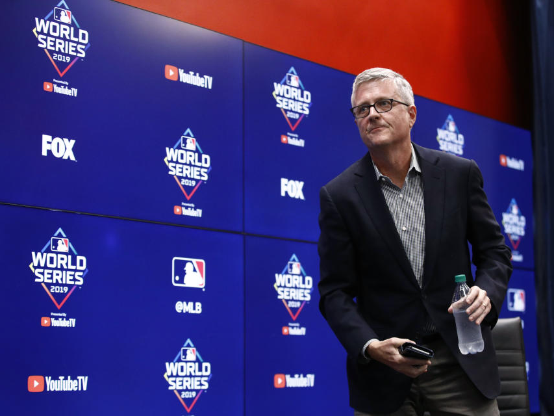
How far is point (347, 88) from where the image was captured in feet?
15.2

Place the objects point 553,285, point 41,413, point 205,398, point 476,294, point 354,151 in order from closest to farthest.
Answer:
point 476,294 → point 41,413 → point 205,398 → point 354,151 → point 553,285

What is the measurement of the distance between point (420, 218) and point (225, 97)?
1822 millimetres

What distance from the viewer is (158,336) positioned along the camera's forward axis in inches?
137

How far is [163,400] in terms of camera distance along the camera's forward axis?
3438mm

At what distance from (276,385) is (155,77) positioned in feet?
5.78

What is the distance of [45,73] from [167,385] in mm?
1566

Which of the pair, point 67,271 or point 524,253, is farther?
point 524,253

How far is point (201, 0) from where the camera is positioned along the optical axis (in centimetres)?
411

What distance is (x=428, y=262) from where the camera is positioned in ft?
7.83

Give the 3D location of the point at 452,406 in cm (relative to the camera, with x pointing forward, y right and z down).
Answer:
(230, 56, 63)

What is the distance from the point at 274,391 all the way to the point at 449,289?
1.79m

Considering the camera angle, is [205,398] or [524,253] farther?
[524,253]

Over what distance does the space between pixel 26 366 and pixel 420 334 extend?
168cm

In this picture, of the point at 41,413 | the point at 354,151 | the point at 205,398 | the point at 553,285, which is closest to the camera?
the point at 41,413

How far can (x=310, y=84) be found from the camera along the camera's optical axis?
4.44 meters

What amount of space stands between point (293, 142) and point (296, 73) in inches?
17.1

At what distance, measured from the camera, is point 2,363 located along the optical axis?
2.98 m

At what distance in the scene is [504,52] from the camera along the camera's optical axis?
608 centimetres

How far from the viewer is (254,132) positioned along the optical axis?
13.4 feet

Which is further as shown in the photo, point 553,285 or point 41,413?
point 553,285

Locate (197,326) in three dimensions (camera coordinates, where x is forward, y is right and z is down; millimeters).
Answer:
(3645, -398, 595)

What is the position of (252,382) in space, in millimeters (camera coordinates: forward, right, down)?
(3818, -126, 918)
